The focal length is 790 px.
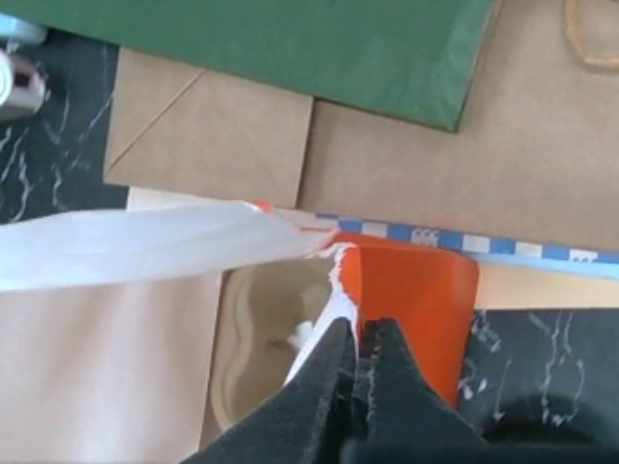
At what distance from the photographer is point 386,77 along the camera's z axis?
33.2 centimetres

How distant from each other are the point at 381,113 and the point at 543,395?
15.3 cm

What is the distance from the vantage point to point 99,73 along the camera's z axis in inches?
17.65

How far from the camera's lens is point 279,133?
14.07 inches

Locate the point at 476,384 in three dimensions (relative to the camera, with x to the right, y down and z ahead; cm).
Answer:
(8.1, 7.4, 37.3)

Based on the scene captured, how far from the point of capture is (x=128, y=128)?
0.40 metres

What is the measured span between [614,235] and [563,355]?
0.08 m

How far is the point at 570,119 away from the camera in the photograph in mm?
310

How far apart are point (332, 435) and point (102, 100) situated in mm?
387

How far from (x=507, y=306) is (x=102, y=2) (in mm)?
243

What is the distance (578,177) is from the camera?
30.7 centimetres

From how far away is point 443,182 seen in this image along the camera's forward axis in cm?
33.5

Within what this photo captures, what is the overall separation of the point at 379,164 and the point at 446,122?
1.56 inches

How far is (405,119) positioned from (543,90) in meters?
0.06

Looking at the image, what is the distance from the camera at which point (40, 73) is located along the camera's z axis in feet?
1.51

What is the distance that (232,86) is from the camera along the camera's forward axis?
0.37 meters

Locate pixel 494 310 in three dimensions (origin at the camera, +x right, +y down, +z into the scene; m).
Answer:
(0.089, 0.037, 0.370)

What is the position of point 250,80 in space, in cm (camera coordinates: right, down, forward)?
(-2.6, -6.9, 36.5)
